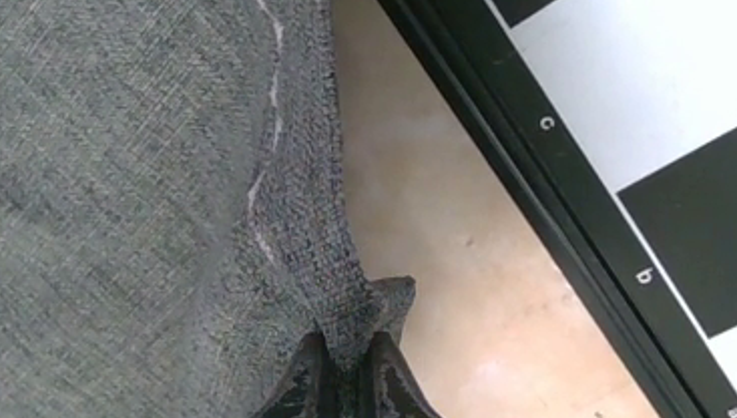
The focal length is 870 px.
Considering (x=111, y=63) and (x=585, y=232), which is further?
(x=111, y=63)

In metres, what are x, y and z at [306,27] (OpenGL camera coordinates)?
(-0.012, 0.036, -0.172)

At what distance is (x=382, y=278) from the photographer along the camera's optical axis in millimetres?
197

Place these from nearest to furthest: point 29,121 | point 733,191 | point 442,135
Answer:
point 733,191
point 442,135
point 29,121

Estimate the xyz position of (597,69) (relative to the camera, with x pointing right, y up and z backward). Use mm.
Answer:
(40, 24, -152)

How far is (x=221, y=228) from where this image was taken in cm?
20.3

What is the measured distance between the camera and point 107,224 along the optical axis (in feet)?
0.69

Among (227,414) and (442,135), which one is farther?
(227,414)

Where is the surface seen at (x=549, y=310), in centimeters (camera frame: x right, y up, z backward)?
(4.0, -2.3, -19.2)

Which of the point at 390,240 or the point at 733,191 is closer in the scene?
the point at 733,191

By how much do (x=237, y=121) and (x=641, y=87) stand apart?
0.281 feet

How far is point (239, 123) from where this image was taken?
7.51 inches

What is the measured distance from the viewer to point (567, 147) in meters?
0.16

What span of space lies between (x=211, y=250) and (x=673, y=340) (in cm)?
10.5

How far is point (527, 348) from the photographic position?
0.647 ft

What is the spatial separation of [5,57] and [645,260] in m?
0.15

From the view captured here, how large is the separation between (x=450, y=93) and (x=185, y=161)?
0.07 meters

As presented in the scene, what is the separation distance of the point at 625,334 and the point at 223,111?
0.10 metres

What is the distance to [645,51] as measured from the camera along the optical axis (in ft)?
0.49

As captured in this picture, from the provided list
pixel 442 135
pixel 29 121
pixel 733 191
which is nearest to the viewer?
pixel 733 191

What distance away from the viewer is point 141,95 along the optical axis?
19.5 centimetres

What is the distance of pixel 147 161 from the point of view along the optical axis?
20.1 cm

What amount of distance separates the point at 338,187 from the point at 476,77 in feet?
0.11
